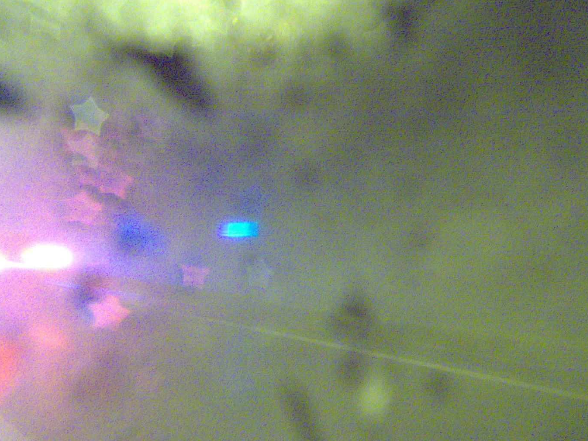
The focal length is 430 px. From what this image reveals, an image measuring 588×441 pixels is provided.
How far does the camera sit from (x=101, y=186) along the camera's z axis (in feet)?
42.0

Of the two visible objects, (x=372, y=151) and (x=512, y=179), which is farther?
(x=372, y=151)

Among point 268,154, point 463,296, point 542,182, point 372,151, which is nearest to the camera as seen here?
point 542,182

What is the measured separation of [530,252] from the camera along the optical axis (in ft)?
18.2

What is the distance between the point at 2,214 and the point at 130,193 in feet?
35.7

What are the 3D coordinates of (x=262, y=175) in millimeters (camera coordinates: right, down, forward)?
(-647, -873, 8564)

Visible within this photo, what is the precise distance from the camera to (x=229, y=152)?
9051mm

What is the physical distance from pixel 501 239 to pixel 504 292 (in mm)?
672

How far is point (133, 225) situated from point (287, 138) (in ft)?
19.0

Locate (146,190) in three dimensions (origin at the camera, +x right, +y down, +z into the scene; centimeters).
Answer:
(-390, -77, 1123)

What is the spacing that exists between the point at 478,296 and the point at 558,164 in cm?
188

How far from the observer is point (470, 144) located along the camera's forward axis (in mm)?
5967

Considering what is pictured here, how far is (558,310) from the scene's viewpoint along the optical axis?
523 centimetres

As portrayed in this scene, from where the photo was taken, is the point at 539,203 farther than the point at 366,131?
No

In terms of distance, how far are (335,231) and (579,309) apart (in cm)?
355

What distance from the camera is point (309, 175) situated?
7.80m

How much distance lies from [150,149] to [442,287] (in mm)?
7877

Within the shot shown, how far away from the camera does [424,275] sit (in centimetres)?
634

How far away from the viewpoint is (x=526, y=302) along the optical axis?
5446mm

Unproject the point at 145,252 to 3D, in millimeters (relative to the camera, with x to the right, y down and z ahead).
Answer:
(-3880, 805, 11102)

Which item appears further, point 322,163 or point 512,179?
point 322,163

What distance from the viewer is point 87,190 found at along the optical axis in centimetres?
1323

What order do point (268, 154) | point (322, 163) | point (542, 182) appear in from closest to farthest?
1. point (542, 182)
2. point (322, 163)
3. point (268, 154)
